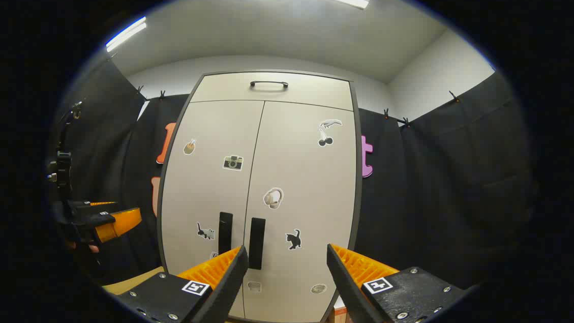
Which has the larger depth value, the point at 388,209 or the point at 388,64? The point at 388,64
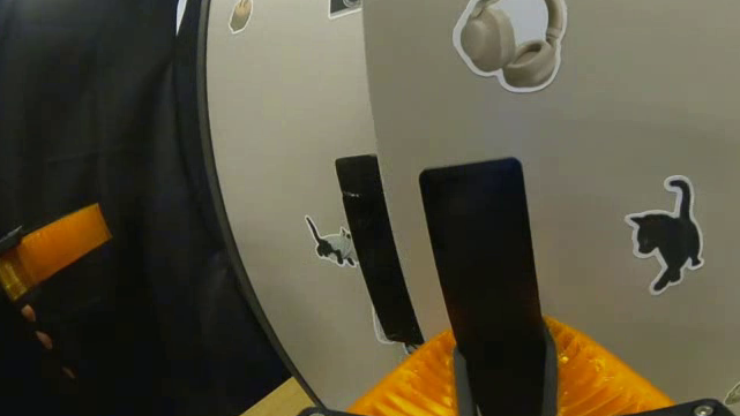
Which has the larger depth value, the point at 591,106 or the point at 313,82? The point at 313,82
